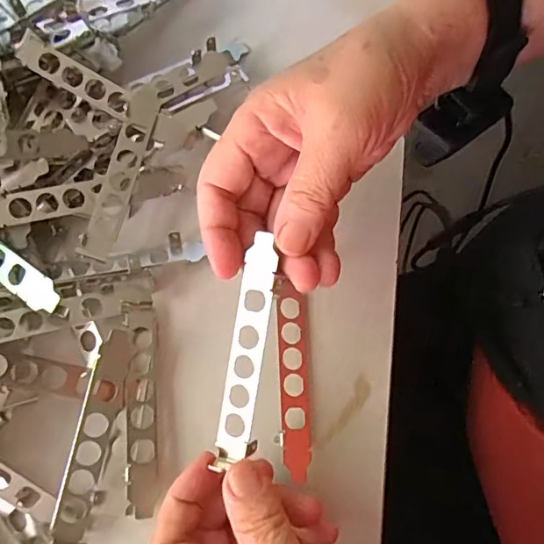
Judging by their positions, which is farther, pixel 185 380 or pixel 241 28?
pixel 241 28

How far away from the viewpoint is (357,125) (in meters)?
0.231

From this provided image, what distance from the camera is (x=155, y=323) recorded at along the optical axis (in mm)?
319

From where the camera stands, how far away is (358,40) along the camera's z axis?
0.788 feet

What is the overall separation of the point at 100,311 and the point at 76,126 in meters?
0.123

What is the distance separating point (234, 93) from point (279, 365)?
0.187 meters

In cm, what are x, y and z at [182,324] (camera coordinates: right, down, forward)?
(-5.6, 3.3, 31.9)

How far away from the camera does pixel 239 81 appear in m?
0.348

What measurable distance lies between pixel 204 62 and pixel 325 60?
0.443 feet

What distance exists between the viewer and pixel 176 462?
29.5 cm

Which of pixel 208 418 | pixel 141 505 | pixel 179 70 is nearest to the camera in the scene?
pixel 141 505

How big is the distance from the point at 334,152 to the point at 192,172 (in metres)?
0.134

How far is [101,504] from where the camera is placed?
0.285 metres

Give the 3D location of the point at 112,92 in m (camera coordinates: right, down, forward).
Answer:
(-0.103, -0.116, 0.330)

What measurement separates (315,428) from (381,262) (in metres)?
0.114

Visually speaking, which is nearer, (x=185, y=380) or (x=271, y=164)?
(x=271, y=164)

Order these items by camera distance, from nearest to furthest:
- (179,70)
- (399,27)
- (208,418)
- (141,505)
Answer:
1. (399,27)
2. (141,505)
3. (208,418)
4. (179,70)

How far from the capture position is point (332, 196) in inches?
9.62

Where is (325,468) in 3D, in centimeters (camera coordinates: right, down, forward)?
(3.2, 11.5, 29.9)

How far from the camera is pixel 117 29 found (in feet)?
1.185

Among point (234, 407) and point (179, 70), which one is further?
point (179, 70)

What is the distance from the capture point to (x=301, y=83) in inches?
9.58

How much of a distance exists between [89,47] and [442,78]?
9.18 inches
